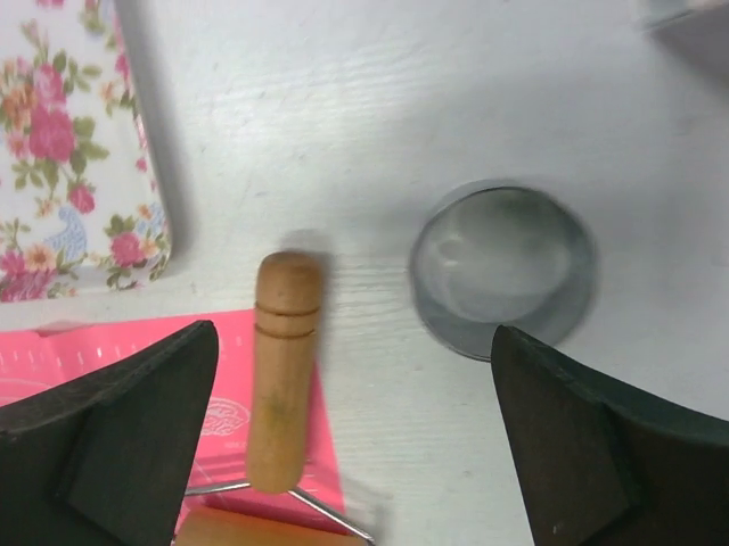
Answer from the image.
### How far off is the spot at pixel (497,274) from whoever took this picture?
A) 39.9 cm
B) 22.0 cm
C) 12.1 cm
B

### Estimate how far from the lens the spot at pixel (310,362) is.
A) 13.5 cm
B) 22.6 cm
B

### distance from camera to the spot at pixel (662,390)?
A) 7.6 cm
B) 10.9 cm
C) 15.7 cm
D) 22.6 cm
D

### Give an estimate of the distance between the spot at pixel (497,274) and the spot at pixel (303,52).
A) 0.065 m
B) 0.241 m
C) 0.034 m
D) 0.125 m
D

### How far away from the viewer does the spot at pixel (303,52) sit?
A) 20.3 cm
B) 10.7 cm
A

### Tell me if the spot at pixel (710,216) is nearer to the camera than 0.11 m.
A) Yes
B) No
B

